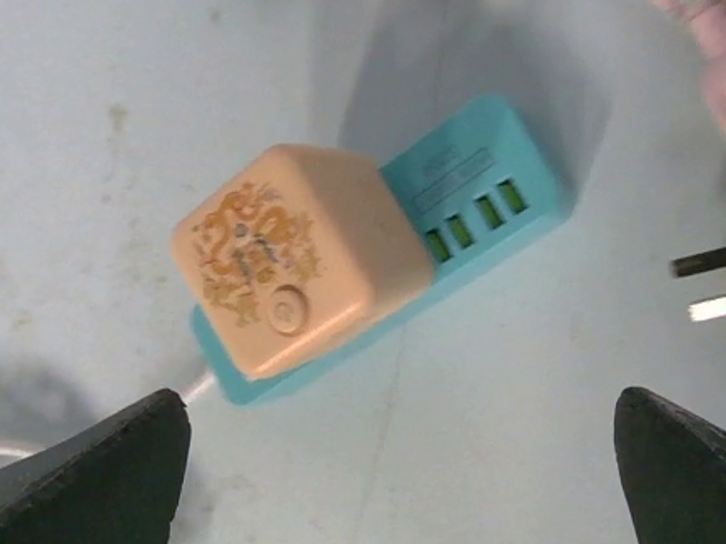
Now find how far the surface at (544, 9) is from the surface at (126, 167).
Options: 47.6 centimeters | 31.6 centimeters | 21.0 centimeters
21.0 centimeters
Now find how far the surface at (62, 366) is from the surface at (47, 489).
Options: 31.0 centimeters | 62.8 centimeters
31.0 centimeters
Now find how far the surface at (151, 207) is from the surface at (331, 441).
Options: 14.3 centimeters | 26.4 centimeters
14.3 centimeters
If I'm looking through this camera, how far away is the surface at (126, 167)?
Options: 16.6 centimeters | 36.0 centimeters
36.0 centimeters
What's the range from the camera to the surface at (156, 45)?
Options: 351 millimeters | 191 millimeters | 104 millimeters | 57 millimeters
351 millimeters
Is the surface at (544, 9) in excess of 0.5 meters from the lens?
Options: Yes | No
No
